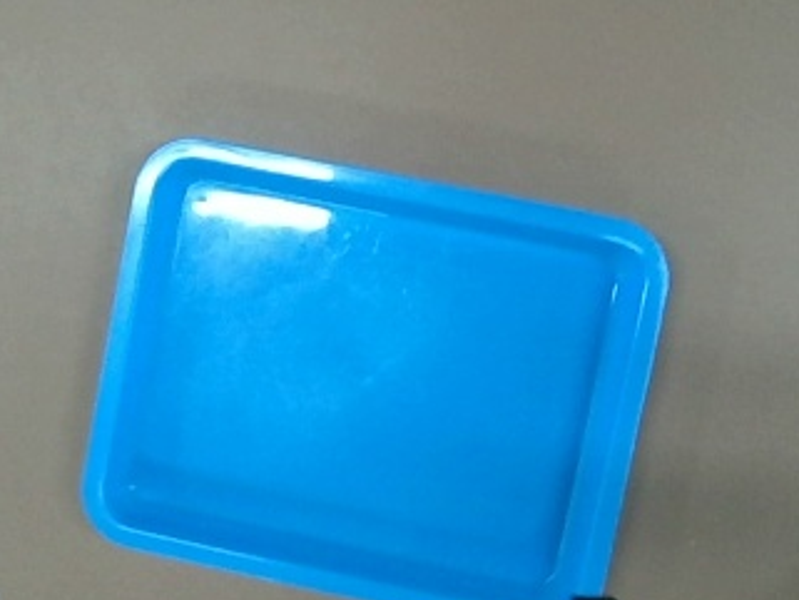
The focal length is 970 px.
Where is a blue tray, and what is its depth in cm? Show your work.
Location: (372, 387)
Edge pixels: (111, 329), (634, 440)
Apparent span = √((634 − 111)² + (440 − 329)²) = 535 px
Actual span ≈ 33.3 cm
Distance = focal length × actual span / apparent span = 970 × 33.3 / 535 = 60.4 cm
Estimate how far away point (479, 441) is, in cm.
62.5
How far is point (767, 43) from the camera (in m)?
0.60
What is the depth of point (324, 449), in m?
0.63
